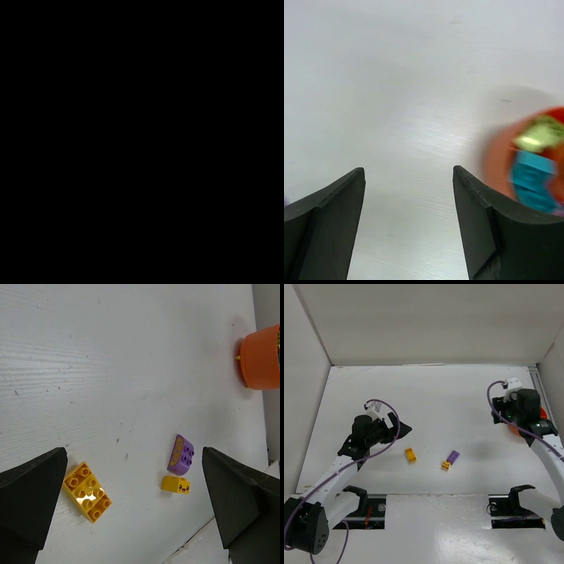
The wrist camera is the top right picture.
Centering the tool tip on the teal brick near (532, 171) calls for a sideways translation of 12.2 centimetres to the right.
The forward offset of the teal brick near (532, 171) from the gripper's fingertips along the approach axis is 4.4 centimetres.
